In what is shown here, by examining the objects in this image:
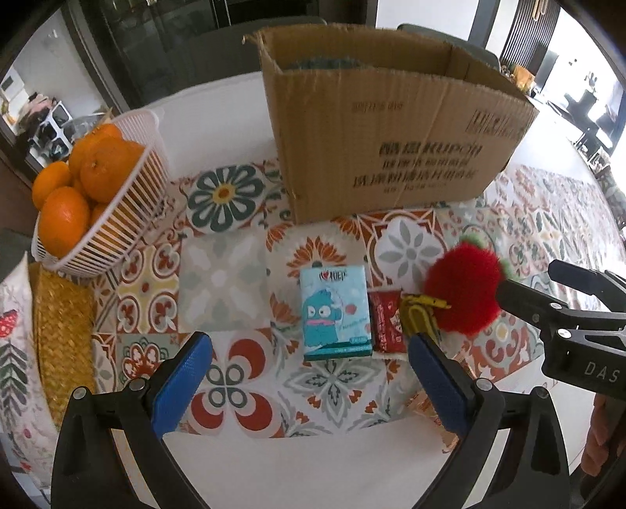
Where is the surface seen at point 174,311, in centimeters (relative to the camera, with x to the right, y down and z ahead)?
(-13.3, 4.4, 20.6)

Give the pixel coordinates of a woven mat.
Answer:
(63, 333)

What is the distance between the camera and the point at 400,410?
0.560 feet

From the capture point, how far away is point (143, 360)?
0.188 m

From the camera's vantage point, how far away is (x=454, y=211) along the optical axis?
0.779 feet

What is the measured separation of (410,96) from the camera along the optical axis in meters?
0.105

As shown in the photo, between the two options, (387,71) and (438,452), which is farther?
(438,452)

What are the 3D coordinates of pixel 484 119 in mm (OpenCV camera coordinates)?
(130, -109, 118)

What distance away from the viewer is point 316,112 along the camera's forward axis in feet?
0.366

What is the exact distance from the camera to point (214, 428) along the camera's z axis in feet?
0.550

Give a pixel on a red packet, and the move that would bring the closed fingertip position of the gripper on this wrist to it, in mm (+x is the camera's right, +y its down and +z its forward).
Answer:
[387,321], offset (62, 9, 51)

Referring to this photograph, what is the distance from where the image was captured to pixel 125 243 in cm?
21.4

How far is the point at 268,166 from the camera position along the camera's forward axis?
0.263m

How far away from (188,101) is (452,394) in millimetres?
542

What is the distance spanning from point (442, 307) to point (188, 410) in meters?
0.237

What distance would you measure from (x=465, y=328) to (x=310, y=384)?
0.138m

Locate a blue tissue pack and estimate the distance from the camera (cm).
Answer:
(337, 313), 17.4 cm

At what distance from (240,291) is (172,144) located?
0.271m

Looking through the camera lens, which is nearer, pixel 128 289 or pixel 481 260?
pixel 481 260

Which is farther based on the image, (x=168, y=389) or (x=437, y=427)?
(x=437, y=427)

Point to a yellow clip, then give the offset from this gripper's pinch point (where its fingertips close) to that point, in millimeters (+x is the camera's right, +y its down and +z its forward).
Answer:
[421,317], offset (89, 7, 45)
